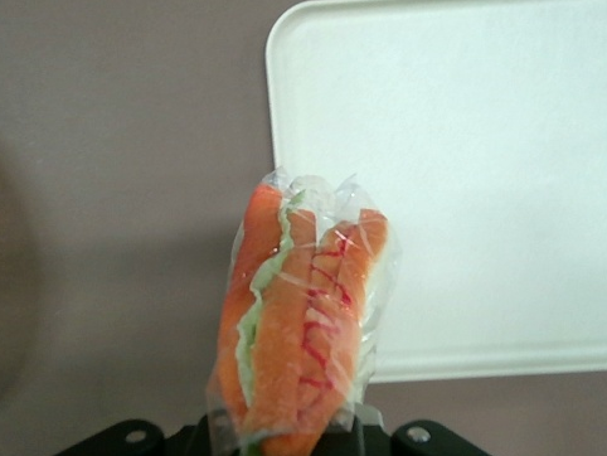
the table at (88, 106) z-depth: 0.353 metres.
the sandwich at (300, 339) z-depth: 0.118 metres.
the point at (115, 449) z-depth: 0.106 metres.
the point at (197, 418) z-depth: 0.386 metres.
